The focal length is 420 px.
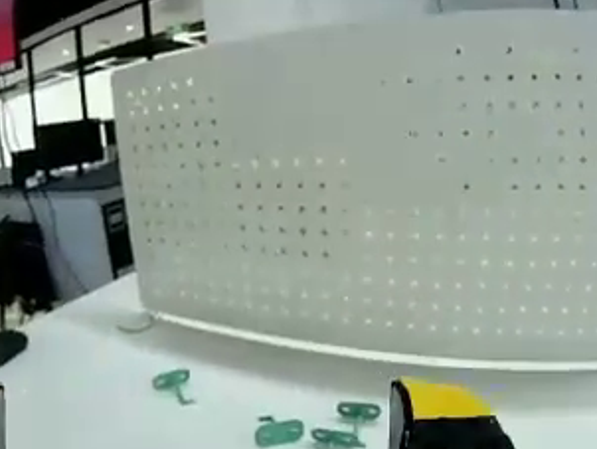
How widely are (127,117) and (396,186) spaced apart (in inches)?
14.37

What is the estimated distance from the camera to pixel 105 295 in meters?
0.680

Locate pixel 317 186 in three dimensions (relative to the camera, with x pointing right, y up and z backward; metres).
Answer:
(0.021, 0.040, -0.455)

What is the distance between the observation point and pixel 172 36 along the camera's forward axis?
354.9 cm

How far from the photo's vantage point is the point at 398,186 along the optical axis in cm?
42.3

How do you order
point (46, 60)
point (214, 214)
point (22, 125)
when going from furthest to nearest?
point (22, 125) → point (46, 60) → point (214, 214)

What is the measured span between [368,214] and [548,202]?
0.196 metres

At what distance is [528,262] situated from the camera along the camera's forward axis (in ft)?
1.281

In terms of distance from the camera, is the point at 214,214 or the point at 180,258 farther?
the point at 180,258

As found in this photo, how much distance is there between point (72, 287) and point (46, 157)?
0.988 m

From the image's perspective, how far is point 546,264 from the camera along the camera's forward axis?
38.4 centimetres

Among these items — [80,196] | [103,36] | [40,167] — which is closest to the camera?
[80,196]

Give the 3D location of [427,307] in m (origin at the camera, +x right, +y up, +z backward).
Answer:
(0.146, -0.092, -0.444)

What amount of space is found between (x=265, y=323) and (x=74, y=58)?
187.92 inches

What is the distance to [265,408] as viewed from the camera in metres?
0.400

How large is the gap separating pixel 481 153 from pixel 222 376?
36.6 centimetres

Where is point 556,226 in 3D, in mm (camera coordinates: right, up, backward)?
(268, -8, -370)

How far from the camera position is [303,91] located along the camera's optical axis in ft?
1.413

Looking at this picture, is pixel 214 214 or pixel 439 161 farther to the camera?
pixel 214 214

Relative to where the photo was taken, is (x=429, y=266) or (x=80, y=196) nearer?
(x=429, y=266)

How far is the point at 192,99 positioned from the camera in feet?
1.578

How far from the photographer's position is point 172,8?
136.80 inches

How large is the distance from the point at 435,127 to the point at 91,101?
4.592m
